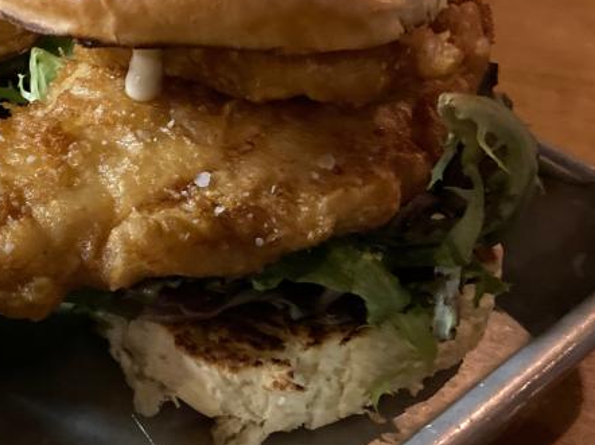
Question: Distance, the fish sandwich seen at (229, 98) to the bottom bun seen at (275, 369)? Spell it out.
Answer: fifty-seven millimetres

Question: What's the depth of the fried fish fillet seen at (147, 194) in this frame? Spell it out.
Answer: two hundred eighty-eight millimetres

